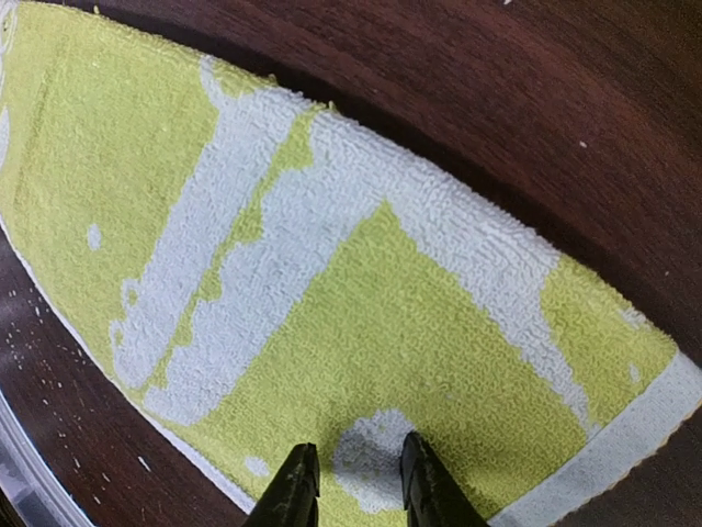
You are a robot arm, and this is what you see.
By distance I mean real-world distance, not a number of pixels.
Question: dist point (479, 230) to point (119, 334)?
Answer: Roughly 12.8 cm.

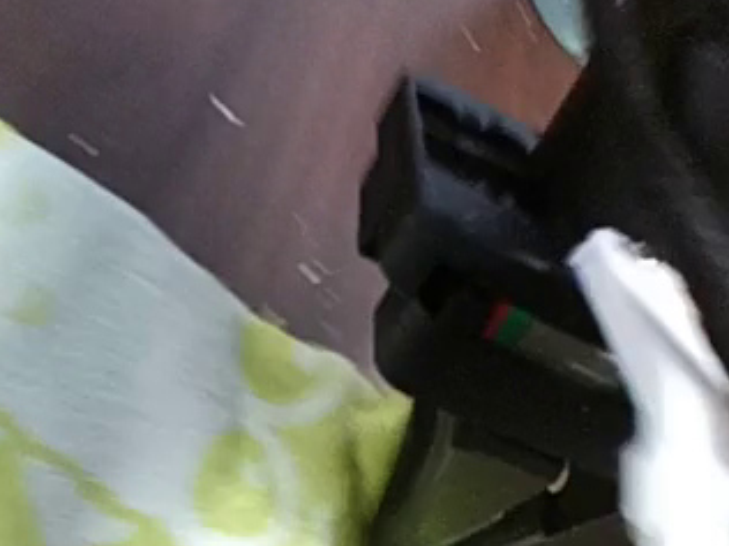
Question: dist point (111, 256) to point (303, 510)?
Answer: Roughly 7.5 cm.

